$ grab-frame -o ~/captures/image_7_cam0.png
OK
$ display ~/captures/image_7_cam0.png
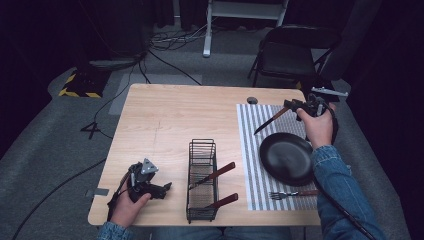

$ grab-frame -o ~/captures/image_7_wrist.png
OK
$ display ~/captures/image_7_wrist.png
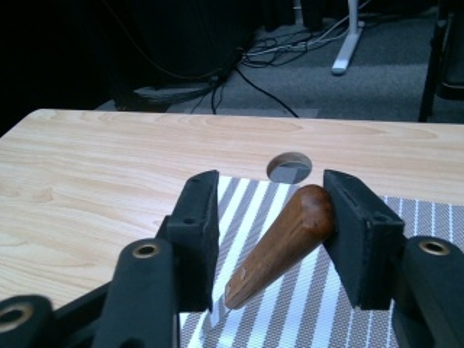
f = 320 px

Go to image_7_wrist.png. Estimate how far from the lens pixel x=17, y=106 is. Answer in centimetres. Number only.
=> 133
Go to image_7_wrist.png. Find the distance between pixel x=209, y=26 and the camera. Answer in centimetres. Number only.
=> 152
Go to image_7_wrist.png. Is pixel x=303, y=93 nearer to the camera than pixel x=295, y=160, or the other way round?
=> pixel x=295, y=160
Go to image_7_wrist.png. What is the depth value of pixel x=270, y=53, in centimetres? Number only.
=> 185
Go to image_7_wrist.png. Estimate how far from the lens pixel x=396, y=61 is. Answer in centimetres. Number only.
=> 148
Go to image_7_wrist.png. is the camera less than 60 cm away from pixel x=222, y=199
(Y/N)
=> Y
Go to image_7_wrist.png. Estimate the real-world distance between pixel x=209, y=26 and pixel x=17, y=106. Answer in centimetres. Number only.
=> 91
